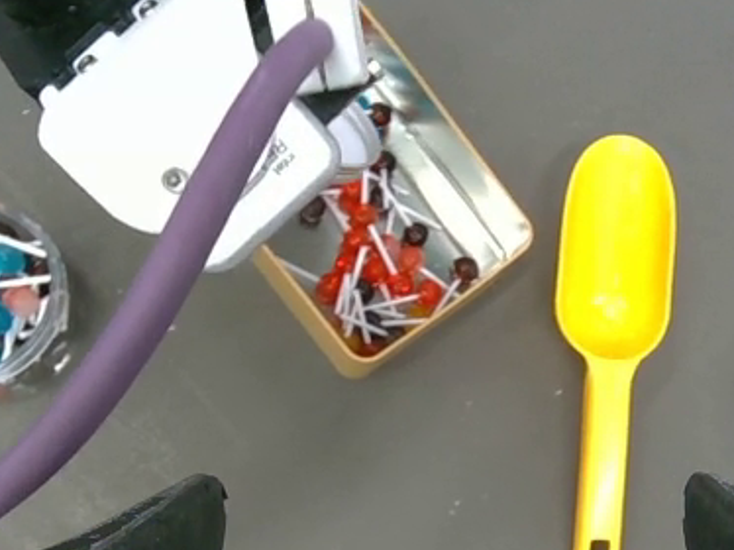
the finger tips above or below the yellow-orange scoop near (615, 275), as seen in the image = below
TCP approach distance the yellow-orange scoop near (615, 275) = 9 in
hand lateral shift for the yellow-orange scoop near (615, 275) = right by 3 in
